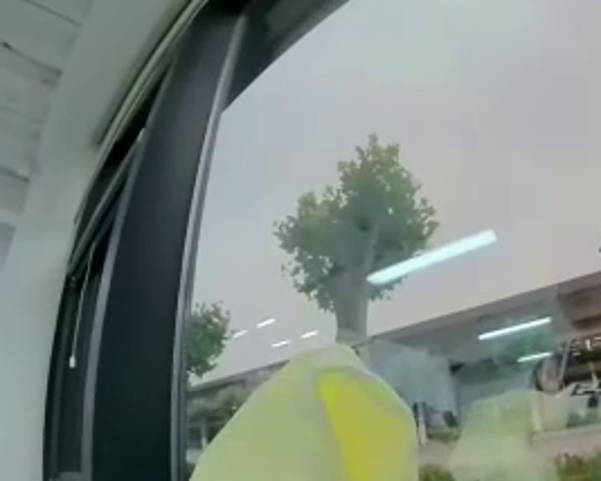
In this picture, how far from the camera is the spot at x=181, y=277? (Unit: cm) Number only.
60.6
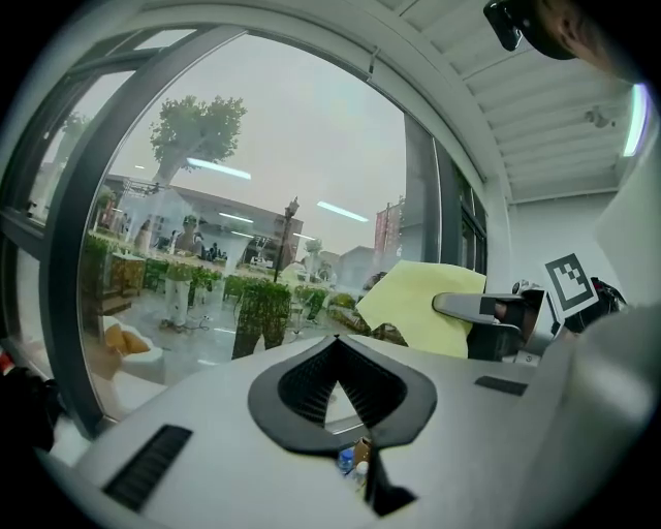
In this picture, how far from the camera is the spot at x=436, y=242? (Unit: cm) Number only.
88.2
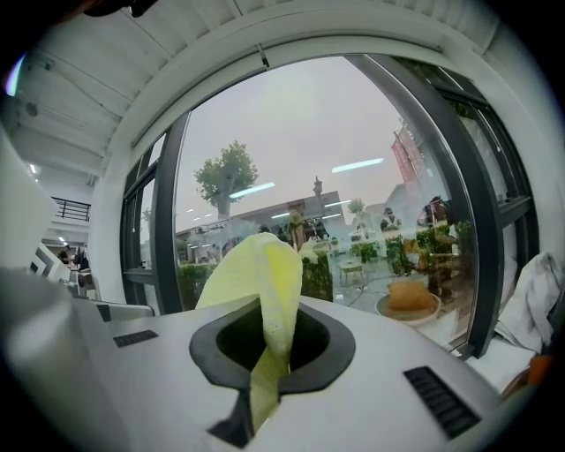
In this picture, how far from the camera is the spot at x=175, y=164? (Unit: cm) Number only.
75.4
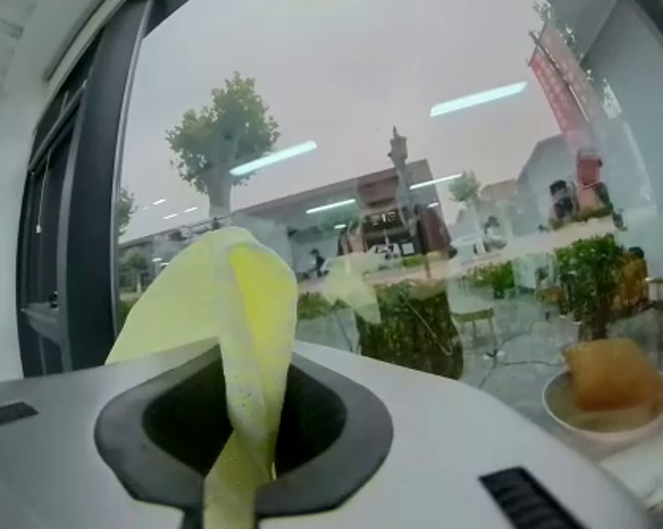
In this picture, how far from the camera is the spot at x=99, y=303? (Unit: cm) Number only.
41.3
